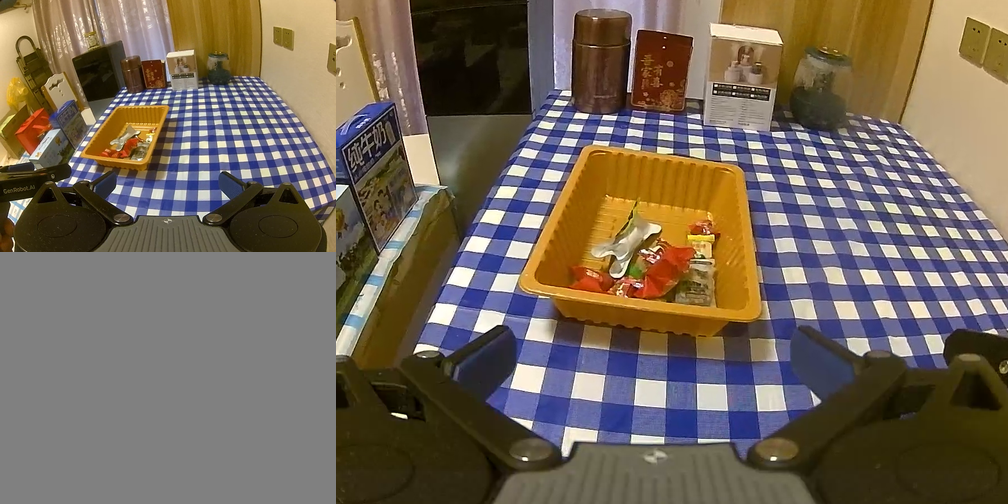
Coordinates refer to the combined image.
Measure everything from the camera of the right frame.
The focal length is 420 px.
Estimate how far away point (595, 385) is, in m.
0.35
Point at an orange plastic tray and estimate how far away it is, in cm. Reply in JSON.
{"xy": [666, 170], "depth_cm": 56.1}
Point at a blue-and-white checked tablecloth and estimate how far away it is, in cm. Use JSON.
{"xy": [863, 221], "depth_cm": 58.7}
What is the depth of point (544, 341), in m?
0.39
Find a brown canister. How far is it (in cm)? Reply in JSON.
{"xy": [602, 62], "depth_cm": 75.1}
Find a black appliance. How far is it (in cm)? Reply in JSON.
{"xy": [480, 40], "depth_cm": 87.5}
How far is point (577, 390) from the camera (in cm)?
34.7
